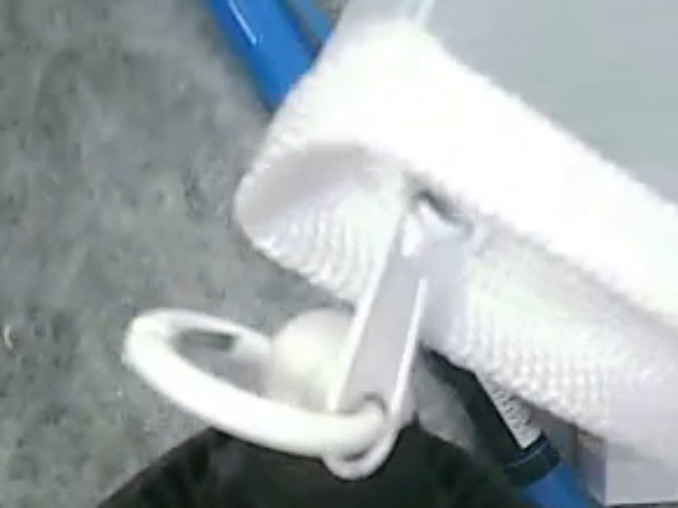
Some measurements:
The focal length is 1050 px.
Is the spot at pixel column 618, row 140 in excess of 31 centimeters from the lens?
No.
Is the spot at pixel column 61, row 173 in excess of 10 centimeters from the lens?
Yes.
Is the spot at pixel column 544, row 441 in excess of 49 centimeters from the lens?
No.
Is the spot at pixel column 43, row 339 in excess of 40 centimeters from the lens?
No.
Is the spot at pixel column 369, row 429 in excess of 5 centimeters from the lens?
Yes.
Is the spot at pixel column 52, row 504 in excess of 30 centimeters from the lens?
No.
